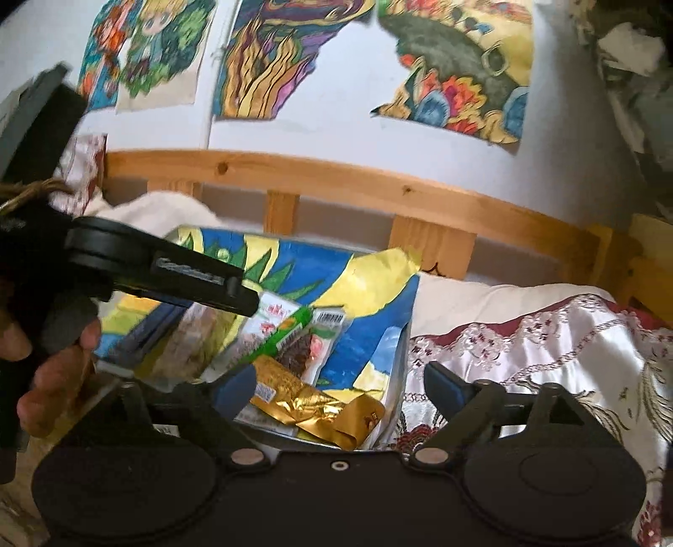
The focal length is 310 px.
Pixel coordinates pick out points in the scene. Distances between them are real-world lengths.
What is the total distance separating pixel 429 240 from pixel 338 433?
0.30 m

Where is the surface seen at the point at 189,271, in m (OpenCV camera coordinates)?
(-0.063, -0.008, 0.122)

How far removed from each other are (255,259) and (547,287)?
369 millimetres

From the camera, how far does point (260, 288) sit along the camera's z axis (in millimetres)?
364

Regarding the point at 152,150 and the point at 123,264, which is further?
the point at 152,150

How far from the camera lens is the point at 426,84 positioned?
388 mm

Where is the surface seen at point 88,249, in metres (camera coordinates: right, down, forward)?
(-0.087, -0.014, 0.082)

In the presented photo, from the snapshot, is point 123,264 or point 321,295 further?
point 321,295

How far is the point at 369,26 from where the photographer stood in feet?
1.19

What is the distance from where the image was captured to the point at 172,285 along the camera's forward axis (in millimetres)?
115

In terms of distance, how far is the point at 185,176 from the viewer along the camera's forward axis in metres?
0.45

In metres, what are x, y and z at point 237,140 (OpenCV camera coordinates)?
(-0.177, -0.258, 0.478)

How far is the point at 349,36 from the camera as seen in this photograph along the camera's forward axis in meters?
0.38

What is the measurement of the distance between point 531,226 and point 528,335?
179mm

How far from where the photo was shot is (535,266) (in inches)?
15.42

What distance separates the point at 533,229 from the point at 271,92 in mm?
454

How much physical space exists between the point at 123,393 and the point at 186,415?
24 mm

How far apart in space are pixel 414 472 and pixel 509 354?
0.26 m

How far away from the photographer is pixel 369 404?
8.55 inches

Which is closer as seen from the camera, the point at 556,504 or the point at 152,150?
the point at 556,504

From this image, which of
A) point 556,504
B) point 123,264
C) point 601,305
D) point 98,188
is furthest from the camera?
point 98,188

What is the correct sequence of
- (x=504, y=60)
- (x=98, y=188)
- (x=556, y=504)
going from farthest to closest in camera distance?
1. (x=98, y=188)
2. (x=504, y=60)
3. (x=556, y=504)

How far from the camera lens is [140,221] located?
0.40m
